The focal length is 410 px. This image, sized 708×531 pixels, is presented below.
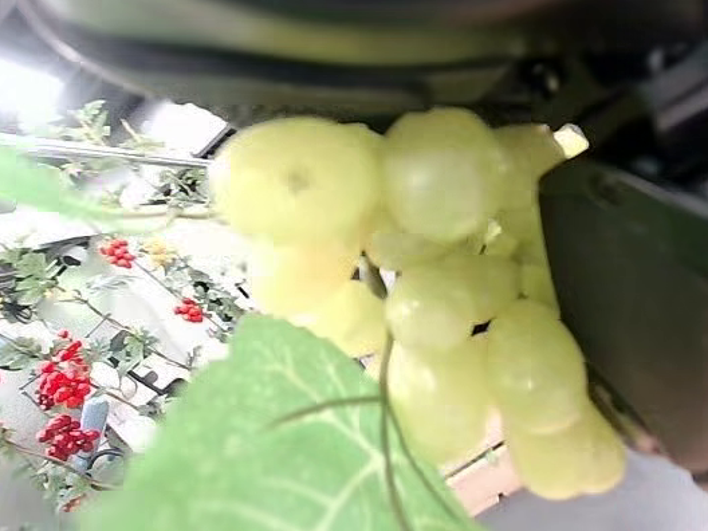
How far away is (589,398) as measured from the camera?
0.078 m

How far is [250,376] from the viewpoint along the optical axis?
75 millimetres

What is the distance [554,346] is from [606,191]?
0.102ft

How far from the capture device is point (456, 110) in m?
0.066

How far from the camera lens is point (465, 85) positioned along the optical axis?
0.061 m

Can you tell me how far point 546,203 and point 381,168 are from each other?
30 millimetres

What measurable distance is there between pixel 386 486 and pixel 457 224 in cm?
4.7

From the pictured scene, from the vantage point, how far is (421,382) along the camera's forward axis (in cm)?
7.9

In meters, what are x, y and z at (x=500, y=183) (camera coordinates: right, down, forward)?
(0.026, -0.015, 0.070)

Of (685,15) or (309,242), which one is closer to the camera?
(685,15)

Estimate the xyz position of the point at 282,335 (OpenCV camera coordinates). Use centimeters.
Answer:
(-1.4, 1.4, 8.4)

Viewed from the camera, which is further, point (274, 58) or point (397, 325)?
point (397, 325)

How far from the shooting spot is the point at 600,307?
70 mm

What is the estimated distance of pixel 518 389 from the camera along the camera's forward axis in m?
0.075

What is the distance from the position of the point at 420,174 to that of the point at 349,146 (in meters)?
0.014

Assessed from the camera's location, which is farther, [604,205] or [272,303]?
[272,303]

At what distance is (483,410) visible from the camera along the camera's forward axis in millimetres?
78

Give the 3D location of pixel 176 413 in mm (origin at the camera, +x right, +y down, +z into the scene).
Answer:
(-29, 25, 70)

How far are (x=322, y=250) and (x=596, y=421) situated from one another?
65mm

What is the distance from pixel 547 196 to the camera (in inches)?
2.71

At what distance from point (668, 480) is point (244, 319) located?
1.800 feet
